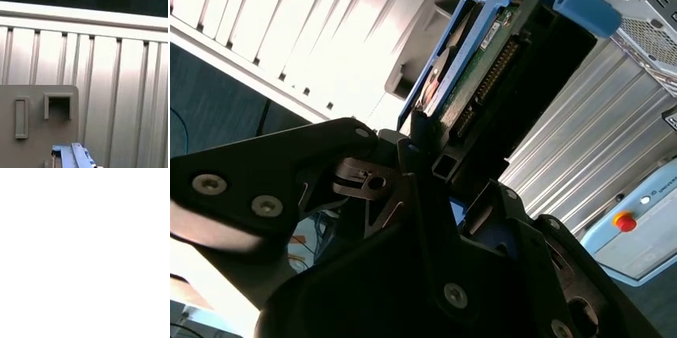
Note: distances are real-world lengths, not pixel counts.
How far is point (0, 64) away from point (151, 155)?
around 25.6 centimetres
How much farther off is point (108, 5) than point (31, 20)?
around 83.3 centimetres
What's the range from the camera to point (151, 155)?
around 49.2 centimetres
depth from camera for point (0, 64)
around 48.1 centimetres
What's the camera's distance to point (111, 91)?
around 49.4 centimetres
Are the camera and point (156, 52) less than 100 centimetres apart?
yes
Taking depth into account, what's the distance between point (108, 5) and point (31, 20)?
around 87.5 centimetres
